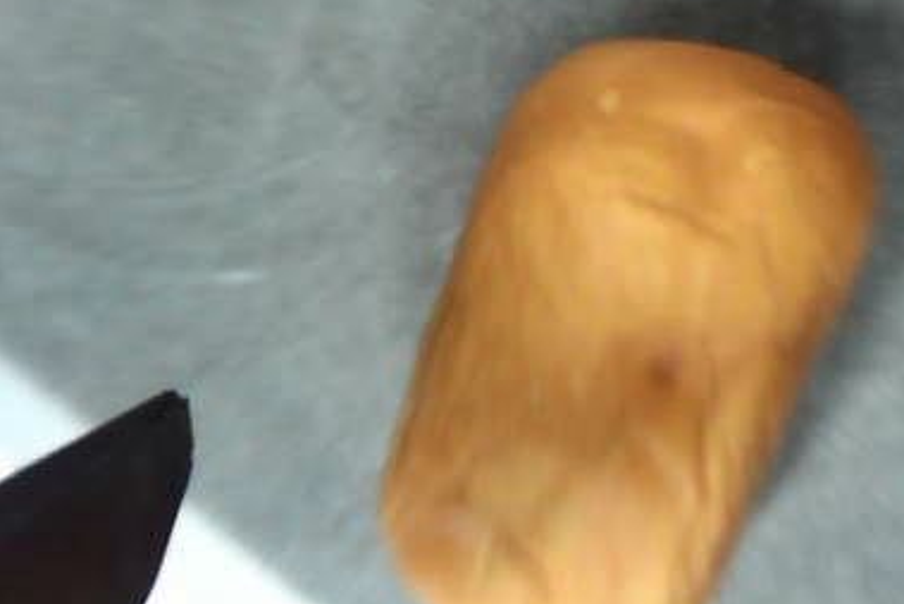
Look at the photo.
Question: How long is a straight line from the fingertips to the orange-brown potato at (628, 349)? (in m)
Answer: 0.014 m

